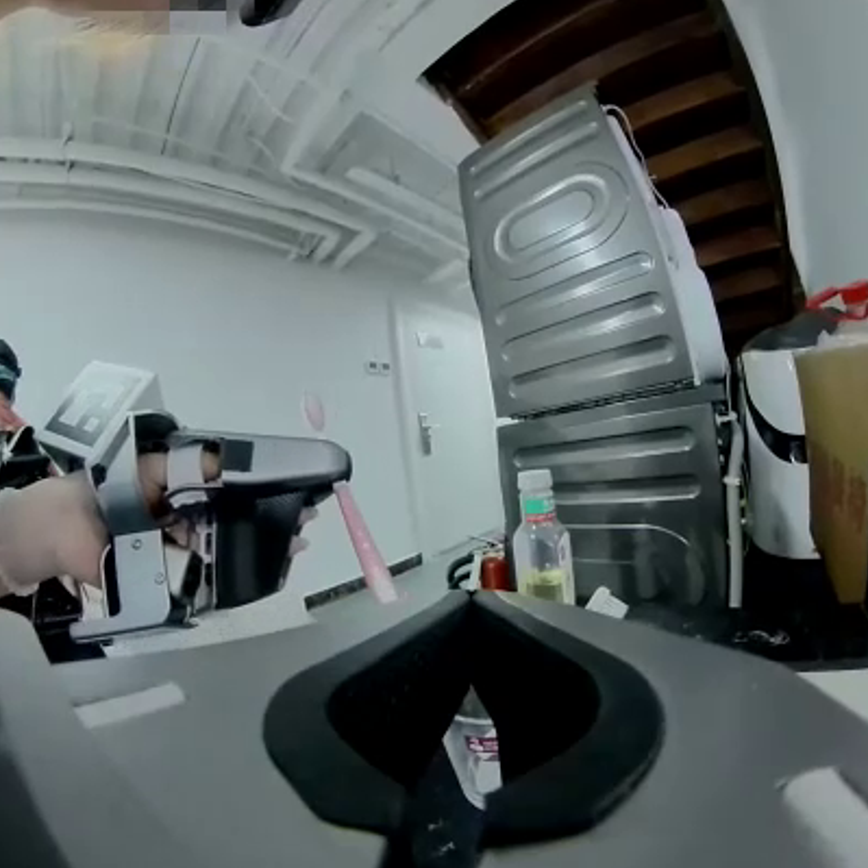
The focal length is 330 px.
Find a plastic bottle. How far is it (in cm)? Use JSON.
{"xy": [540, 542], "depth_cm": 37.0}
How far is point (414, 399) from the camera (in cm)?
254.3
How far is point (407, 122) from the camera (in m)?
1.24
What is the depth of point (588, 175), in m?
0.65
